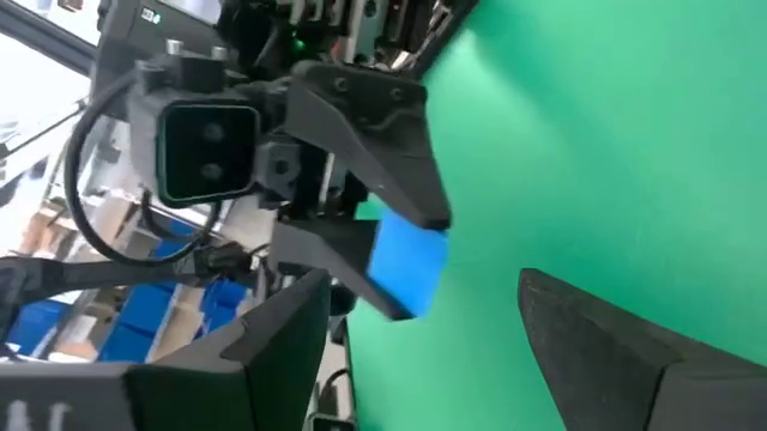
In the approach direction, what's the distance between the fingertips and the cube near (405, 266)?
1.5 cm
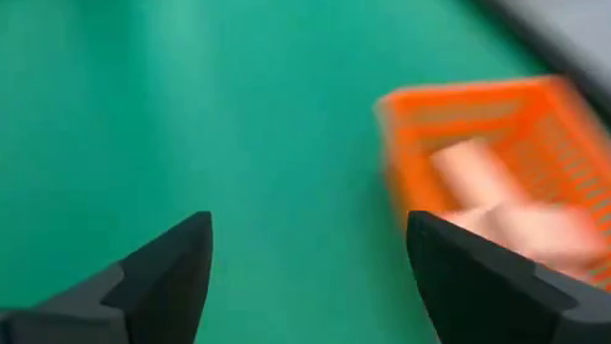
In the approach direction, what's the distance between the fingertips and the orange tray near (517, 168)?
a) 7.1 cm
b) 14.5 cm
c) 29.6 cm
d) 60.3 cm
b) 14.5 cm
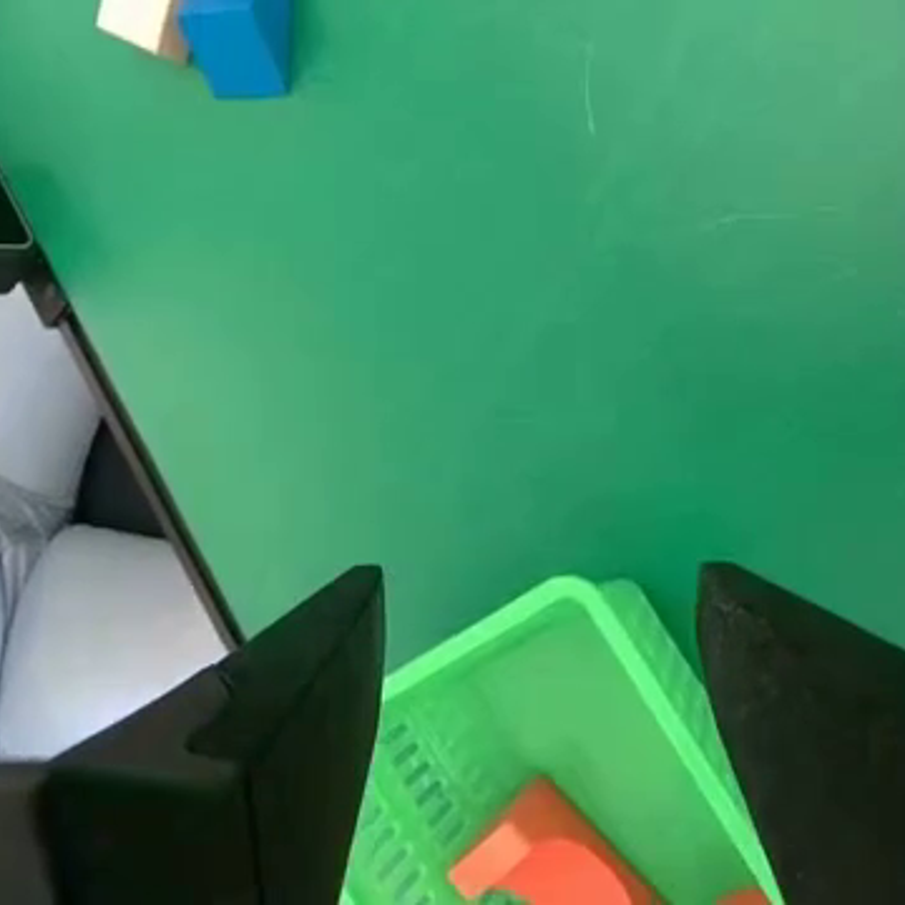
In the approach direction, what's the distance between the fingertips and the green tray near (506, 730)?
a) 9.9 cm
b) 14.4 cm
a) 9.9 cm
